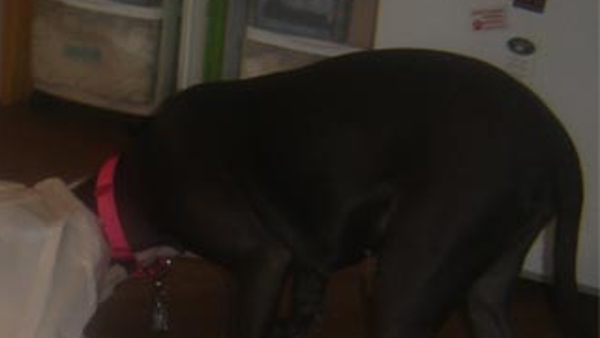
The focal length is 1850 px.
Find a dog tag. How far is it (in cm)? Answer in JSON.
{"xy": [160, 299], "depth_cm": 271.6}
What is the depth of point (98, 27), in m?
3.471
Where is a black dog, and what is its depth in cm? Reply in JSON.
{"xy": [359, 201], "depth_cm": 235.7}
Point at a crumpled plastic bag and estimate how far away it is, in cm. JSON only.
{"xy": [2, 278], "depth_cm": 237.3}
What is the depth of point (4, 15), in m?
3.627
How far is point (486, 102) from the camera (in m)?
2.274
